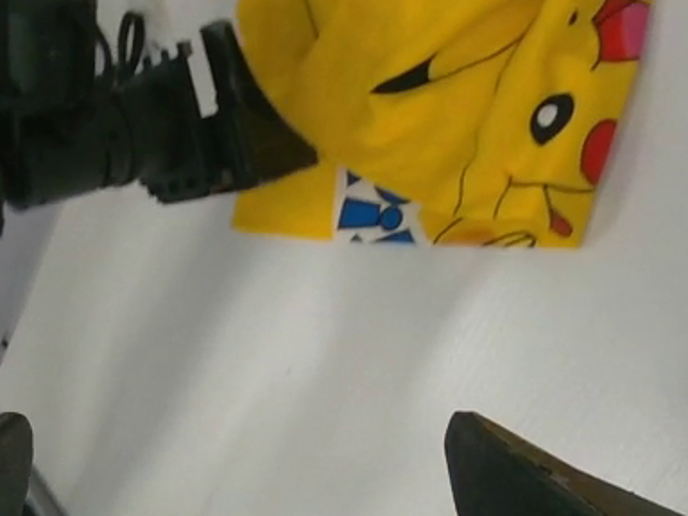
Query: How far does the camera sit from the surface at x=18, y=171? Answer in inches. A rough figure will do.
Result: 14
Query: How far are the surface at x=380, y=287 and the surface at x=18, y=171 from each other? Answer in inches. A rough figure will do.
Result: 9
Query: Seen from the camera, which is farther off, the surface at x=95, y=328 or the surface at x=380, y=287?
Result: surface at x=95, y=328
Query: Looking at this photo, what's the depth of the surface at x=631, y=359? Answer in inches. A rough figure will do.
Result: 15
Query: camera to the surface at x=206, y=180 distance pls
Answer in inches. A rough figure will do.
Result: 16
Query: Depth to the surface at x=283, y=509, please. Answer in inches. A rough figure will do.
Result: 19
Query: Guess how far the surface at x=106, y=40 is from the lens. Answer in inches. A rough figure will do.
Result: 15
